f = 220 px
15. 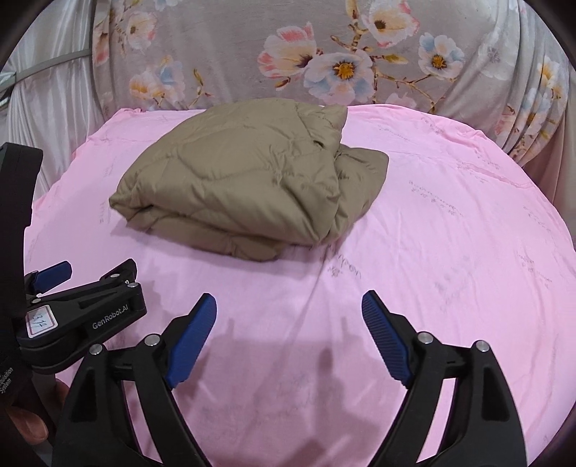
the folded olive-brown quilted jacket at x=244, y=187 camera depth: 7 inches
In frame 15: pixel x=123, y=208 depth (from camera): 9 inches
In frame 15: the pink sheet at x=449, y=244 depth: 9 inches
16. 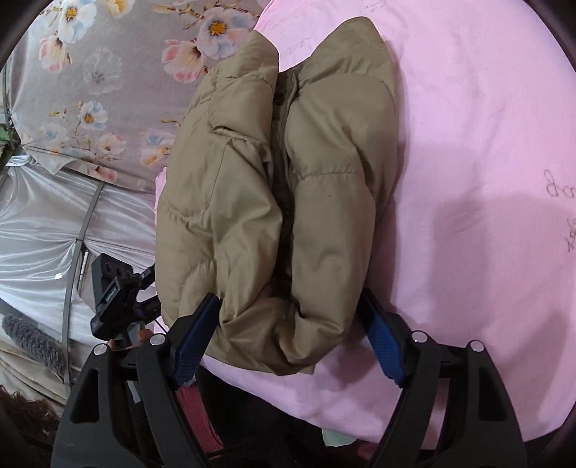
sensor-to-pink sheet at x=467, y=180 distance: 3 inches
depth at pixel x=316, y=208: 4 inches
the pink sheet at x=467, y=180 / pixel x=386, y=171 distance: 2 inches
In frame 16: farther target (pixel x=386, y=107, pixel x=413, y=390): pixel x=386, y=107
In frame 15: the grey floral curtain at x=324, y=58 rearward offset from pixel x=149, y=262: 11 inches
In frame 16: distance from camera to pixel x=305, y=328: 4 inches
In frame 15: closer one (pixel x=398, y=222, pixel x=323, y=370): pixel x=323, y=370
